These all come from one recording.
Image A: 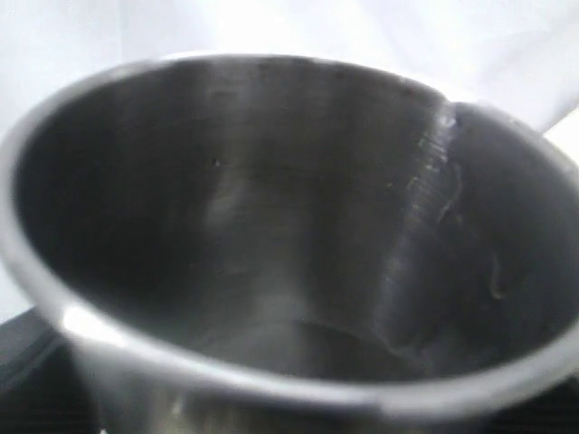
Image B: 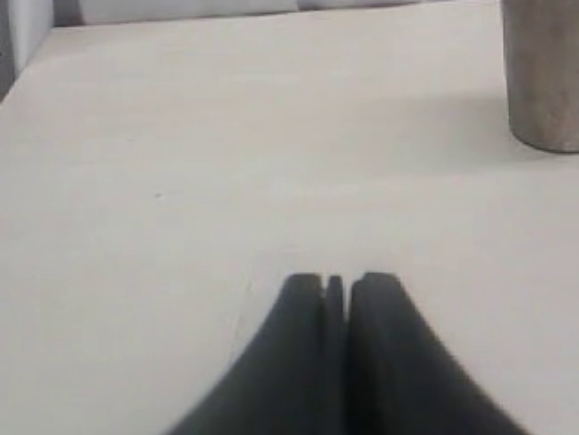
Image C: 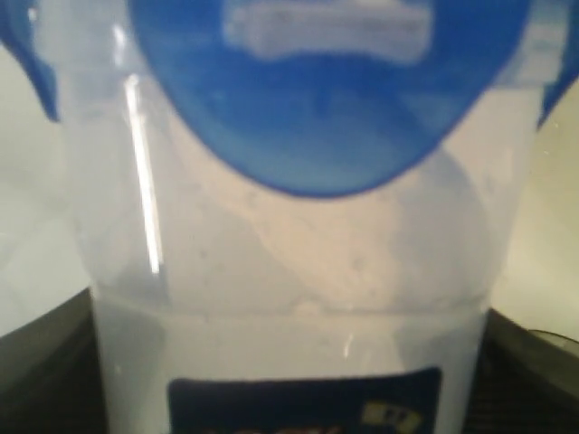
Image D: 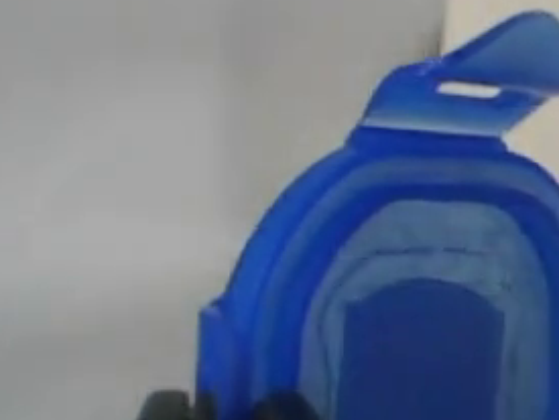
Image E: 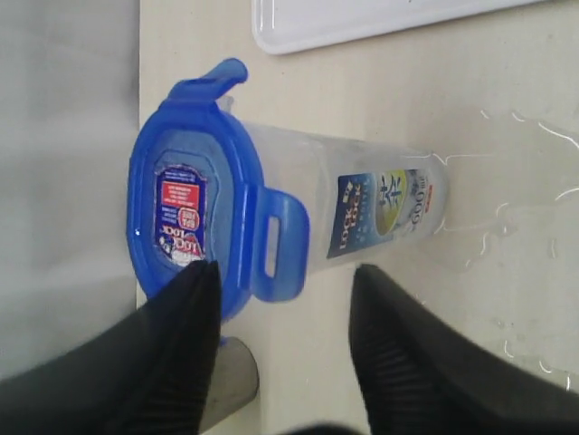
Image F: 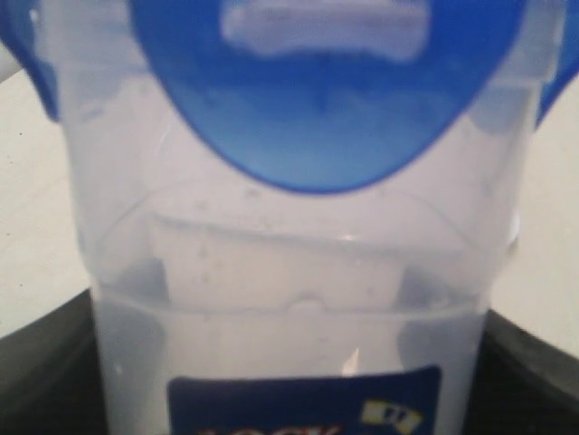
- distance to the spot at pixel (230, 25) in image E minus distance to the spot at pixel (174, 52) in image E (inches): -2.6
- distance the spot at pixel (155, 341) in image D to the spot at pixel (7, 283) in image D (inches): 2.8
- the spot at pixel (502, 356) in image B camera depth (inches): 14.7
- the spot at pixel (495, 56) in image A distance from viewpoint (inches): 19.0
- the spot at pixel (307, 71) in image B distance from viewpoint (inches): 24.0
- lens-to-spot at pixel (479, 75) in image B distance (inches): 22.6
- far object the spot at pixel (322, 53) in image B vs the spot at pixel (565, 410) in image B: spot at pixel (322, 53) in image B
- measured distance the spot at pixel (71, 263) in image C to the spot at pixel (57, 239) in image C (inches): 0.9
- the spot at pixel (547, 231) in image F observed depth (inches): 9.5
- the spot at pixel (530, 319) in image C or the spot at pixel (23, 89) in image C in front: spot at pixel (530, 319) in image C
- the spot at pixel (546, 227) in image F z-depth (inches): 9.6
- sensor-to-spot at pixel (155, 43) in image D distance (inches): 16.4
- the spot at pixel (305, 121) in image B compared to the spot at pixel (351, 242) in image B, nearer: spot at pixel (351, 242) in image B
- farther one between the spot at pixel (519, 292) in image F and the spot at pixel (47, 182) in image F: spot at pixel (47, 182) in image F
